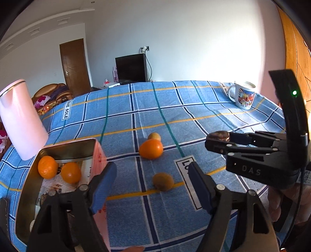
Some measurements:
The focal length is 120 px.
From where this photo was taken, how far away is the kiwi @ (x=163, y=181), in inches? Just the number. 5.7
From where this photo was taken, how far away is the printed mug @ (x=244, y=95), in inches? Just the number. 12.6
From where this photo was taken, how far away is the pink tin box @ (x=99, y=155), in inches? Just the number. 6.8
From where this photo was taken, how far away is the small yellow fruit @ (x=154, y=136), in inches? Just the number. 8.6
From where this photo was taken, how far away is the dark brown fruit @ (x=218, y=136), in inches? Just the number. 6.5
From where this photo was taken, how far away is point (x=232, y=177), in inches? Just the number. 6.0
